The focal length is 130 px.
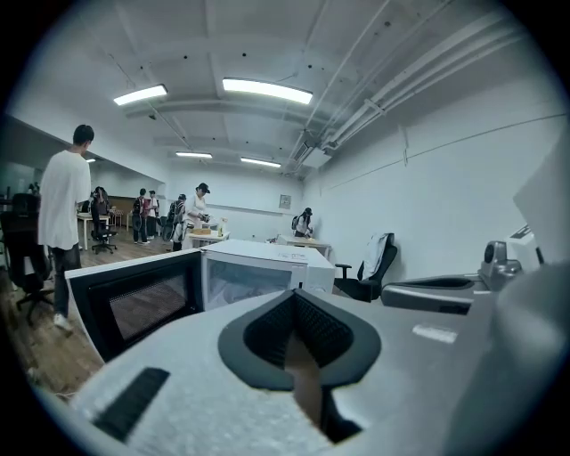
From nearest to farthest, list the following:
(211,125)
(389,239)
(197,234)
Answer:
(389,239) → (197,234) → (211,125)

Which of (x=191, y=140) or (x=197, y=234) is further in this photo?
(x=191, y=140)

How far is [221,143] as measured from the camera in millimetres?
3712

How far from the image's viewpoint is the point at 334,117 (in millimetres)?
2078

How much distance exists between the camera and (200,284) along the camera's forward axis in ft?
1.230

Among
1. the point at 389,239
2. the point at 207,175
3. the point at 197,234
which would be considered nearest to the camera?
the point at 389,239

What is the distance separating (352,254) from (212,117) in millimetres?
4393

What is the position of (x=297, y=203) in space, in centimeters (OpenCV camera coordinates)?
(33.2, -89.9, 518.6)

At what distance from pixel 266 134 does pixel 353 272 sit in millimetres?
3835

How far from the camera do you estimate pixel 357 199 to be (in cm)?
230.2

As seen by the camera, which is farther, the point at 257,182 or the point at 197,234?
the point at 257,182

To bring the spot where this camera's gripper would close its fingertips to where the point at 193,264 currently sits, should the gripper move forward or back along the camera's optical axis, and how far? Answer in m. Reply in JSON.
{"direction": "forward", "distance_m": 0.239}

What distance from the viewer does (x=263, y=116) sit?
237.4 cm

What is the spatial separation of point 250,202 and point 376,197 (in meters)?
4.080

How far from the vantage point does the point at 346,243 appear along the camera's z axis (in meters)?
2.434

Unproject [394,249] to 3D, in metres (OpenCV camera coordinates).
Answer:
(1.204, 0.266, 1.278)

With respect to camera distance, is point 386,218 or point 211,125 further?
point 211,125

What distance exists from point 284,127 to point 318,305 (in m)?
3.708

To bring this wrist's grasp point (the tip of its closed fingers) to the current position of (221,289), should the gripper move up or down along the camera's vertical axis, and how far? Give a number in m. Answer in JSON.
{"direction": "down", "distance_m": 0.210}

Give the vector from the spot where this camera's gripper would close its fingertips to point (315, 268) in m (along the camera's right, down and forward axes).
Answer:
(0.067, 0.063, 0.248)

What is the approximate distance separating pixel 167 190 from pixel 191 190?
104.0 centimetres

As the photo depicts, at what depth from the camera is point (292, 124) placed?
8.497ft

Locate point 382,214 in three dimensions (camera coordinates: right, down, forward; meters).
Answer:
(1.382, -0.180, 1.740)

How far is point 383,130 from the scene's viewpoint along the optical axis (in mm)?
1687

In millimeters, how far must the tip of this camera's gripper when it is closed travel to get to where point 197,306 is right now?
452

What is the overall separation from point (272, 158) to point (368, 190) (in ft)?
10.905

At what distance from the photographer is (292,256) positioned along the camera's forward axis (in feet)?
1.455
